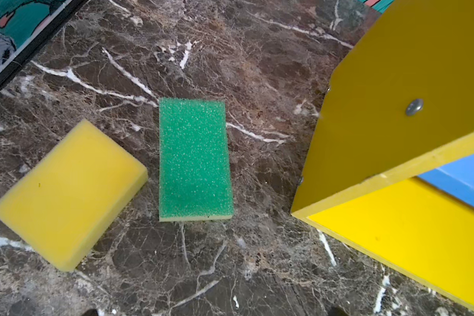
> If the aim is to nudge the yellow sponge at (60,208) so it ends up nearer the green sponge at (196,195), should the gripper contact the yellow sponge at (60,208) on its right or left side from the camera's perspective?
left
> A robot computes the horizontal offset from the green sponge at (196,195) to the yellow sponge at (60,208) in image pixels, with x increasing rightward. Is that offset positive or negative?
negative
